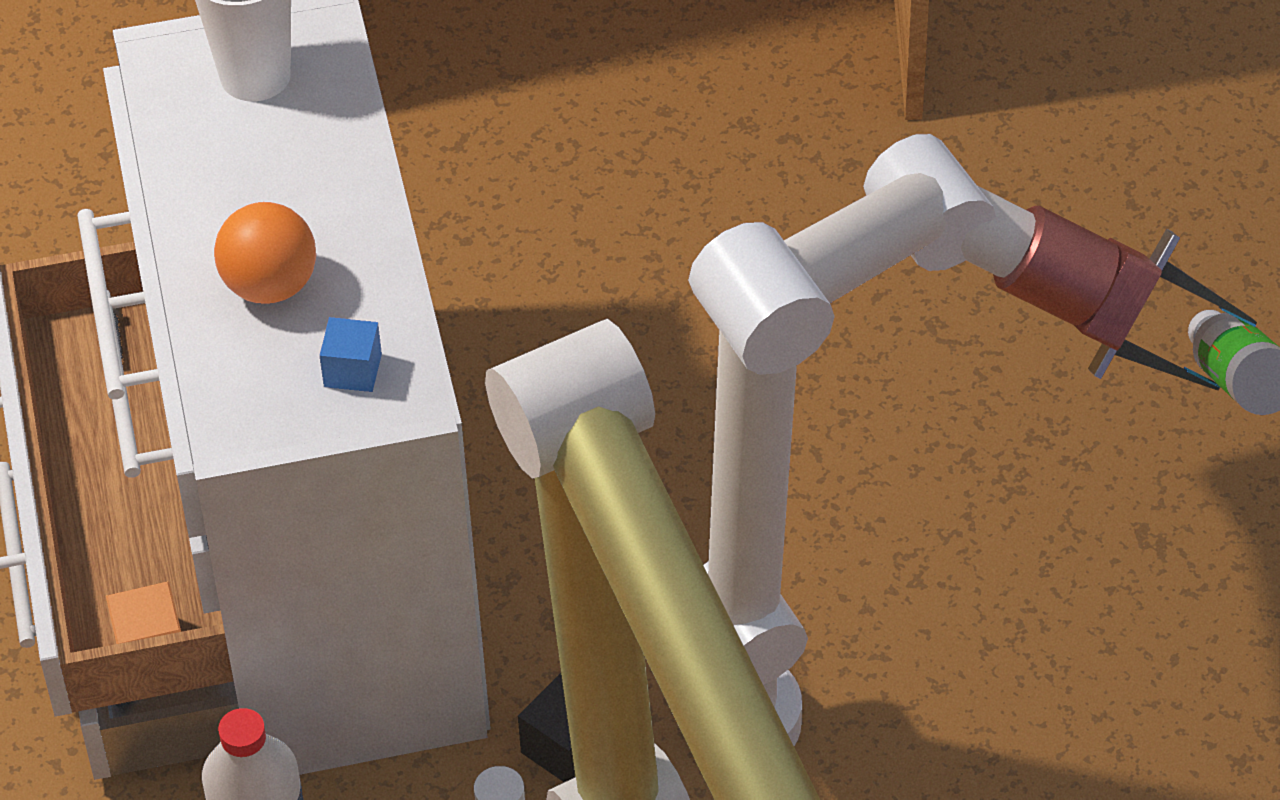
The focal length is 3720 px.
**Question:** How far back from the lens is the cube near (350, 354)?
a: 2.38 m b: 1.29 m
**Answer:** a

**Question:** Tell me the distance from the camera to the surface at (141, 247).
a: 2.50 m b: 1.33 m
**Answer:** a

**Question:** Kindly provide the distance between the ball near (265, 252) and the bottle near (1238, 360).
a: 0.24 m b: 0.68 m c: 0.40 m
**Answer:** b

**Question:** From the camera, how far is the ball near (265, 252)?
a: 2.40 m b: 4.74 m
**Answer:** a

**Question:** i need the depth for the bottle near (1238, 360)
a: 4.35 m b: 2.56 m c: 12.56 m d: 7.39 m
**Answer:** b

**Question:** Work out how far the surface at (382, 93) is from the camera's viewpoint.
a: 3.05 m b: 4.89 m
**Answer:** a

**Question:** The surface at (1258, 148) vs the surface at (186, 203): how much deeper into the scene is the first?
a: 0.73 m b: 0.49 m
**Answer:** b

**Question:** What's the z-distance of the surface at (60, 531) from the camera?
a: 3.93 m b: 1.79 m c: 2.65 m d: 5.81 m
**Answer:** c

